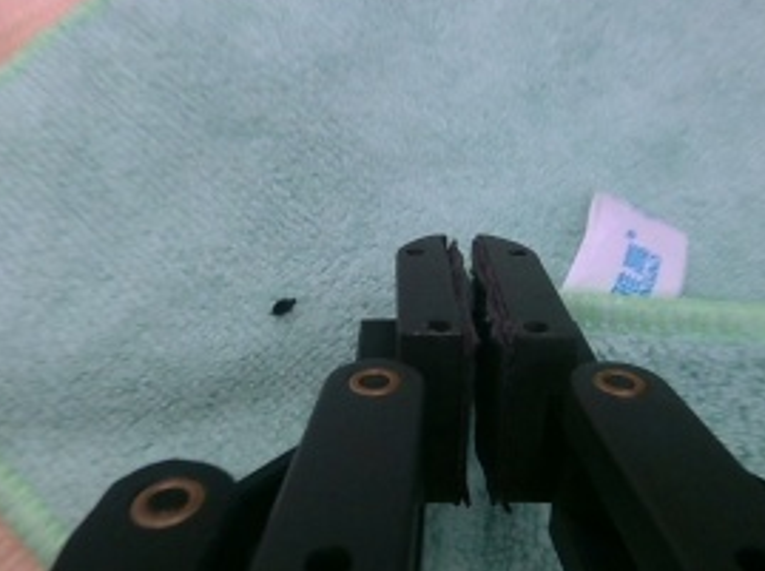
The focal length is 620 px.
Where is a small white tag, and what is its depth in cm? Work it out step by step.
Position in the image: (632, 251)
Edge pixels: (585, 241), (685, 274)
Size in pixels = √((685 - 585)² + (274 - 241)²) = 105 px
Physical size ≈ 2.2 cm
Distance = focal length × physical size / size in pixels = 620 × 2.2 / 105 = 13.0 cm
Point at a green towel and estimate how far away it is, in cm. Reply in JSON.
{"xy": [280, 115], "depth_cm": 13.8}
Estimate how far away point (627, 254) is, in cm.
12.5
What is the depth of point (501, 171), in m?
0.134
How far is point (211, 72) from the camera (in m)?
0.142
